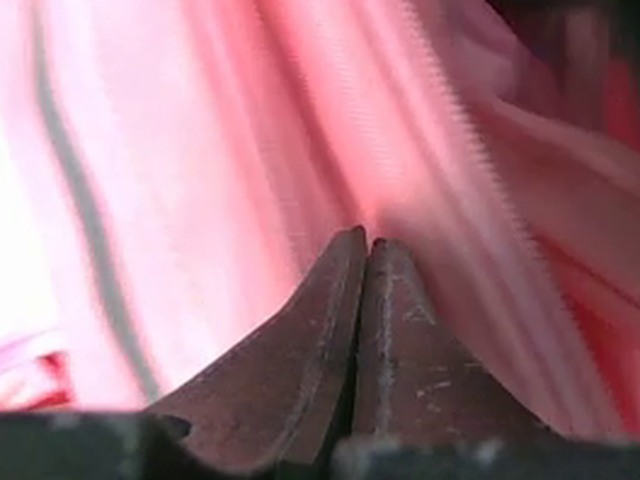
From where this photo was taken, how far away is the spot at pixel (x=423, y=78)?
149mm
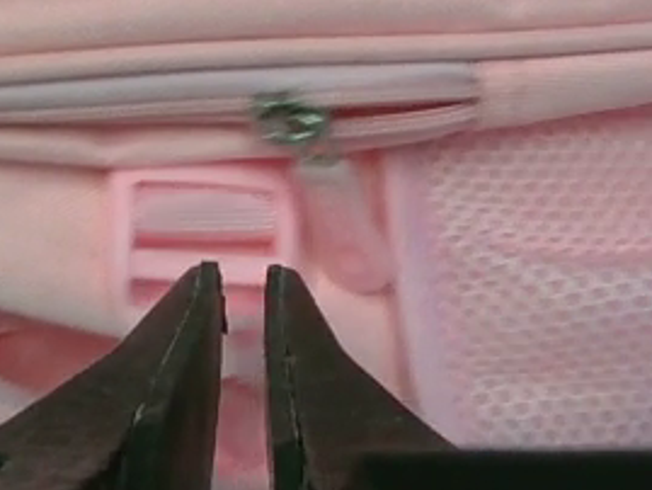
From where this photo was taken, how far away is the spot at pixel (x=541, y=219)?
173mm
